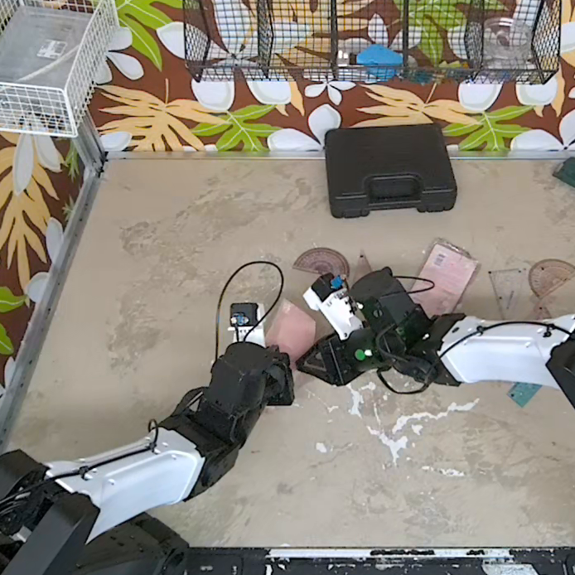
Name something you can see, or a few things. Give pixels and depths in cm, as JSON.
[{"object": "pink protractor", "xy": [545, 275], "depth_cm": 105.3}, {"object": "green pipe wrench", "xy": [571, 170], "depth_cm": 119.5}, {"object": "black plastic tool case", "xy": [368, 166], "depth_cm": 117.1}]
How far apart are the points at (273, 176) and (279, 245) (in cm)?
17.1
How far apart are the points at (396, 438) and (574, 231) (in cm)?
51.4
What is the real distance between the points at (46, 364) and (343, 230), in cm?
53.4
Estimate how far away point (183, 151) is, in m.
1.270
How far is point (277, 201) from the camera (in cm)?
115.9
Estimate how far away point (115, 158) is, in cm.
124.9
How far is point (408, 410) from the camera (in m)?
0.903
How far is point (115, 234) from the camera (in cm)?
111.3
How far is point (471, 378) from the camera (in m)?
0.674
